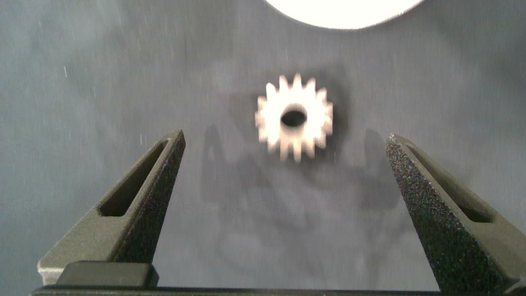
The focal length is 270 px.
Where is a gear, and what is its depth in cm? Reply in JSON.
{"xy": [294, 109], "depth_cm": 15.2}
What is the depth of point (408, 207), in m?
0.104
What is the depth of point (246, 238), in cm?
18.8
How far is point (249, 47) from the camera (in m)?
0.164
